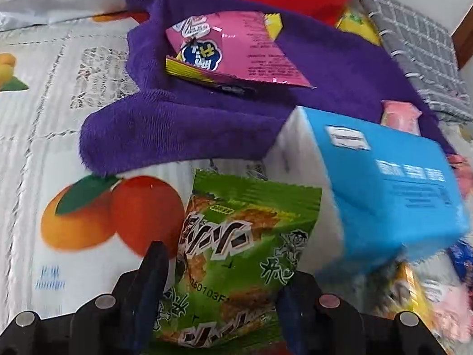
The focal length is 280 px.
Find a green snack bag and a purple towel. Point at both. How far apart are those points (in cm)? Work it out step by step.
Green snack bag: at (244, 262), depth ~ 8.1 cm
Purple towel: at (185, 126), depth ~ 14.9 cm
Gap in the image plane ~ 5.9 cm
Depth gap = 14.9 - 8.1 = 6.8 cm
Distance = sqrt(gap in the image plane**2 + depth gap**2) = sqrt(5.9**2 + 6.8**2) = 9.0 cm
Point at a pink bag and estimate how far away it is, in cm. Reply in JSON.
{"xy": [239, 54], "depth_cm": 17.2}
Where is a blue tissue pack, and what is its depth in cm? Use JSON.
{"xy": [384, 190], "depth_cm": 12.4}
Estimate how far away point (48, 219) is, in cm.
13.1
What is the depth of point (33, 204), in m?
0.133
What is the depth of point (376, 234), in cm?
11.2
